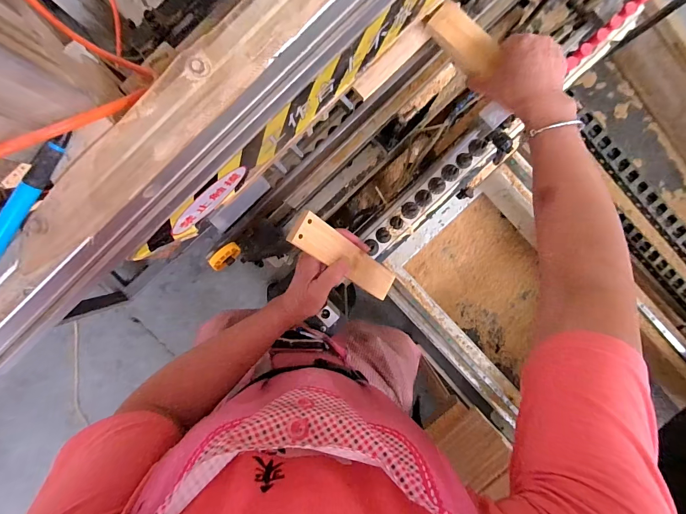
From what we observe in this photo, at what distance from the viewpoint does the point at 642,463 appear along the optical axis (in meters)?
0.220

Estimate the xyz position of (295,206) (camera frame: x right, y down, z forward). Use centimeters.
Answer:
(-8.9, -9.6, 63.2)

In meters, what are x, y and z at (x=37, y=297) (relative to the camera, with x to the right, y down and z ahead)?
(-0.236, 0.031, 0.261)

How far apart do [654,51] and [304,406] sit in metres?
1.722

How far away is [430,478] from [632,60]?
1.728 meters

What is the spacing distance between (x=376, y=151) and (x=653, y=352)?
4.054ft

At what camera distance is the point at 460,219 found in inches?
55.04

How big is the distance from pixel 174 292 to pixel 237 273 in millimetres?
267

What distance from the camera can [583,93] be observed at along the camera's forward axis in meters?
1.369

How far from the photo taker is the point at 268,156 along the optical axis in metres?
0.385

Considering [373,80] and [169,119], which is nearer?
[169,119]

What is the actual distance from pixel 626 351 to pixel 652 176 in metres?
1.535

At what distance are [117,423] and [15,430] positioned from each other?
150.7 centimetres

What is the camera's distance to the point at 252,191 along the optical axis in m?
0.489

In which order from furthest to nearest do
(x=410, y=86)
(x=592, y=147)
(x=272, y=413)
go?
(x=592, y=147) → (x=410, y=86) → (x=272, y=413)

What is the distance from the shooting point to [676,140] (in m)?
1.319

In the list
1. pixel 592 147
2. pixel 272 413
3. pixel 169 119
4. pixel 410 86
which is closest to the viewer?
pixel 169 119

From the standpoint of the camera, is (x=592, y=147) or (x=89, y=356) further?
(x=89, y=356)

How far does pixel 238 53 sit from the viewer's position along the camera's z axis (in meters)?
0.233

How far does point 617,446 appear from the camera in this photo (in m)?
0.222

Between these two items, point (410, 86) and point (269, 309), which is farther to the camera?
point (410, 86)

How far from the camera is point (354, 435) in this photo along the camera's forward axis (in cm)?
26.1

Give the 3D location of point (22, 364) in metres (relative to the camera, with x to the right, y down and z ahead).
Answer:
(-1.170, 0.393, 1.229)
